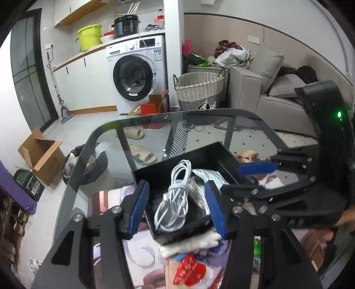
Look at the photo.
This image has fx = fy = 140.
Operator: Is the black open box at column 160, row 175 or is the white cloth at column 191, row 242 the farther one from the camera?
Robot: black open box
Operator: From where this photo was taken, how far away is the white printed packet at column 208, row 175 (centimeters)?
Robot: 24.2
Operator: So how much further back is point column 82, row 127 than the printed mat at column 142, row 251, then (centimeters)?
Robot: 120.9
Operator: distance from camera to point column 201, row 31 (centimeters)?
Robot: 120.9
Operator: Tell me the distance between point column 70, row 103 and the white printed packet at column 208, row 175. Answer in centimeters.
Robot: 227.1
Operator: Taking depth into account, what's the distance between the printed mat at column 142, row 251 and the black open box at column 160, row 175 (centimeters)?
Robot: 14.2
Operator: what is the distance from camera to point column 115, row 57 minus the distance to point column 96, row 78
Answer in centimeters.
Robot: -26.3
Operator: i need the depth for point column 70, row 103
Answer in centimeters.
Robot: 155.4
